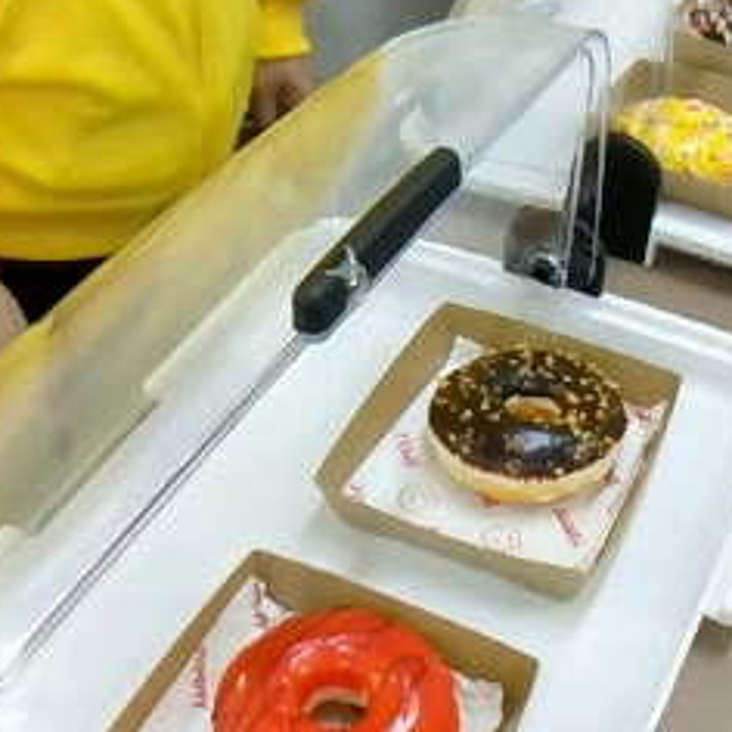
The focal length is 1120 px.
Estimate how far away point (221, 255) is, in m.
0.355
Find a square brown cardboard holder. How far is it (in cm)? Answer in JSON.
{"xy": [643, 383], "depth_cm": 55.5}
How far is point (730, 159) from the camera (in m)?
0.688
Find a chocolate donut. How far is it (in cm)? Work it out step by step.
Location: (528, 423)
Endpoints: (429, 423), (624, 423)
Span in the image = 624 - 429 = 195 px
Physical span ≈ 9.2 cm
Depth = focal length · physical span / span in the image = 1120 · 9.2 / 195 = 52.8 cm
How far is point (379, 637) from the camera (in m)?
0.427
